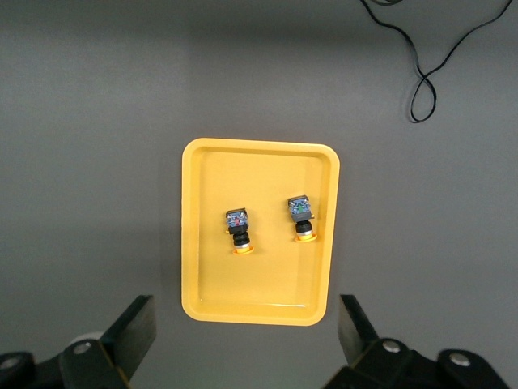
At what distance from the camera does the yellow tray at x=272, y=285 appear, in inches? ~23.3 inches
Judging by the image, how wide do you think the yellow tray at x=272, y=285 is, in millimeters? ~261 millimeters
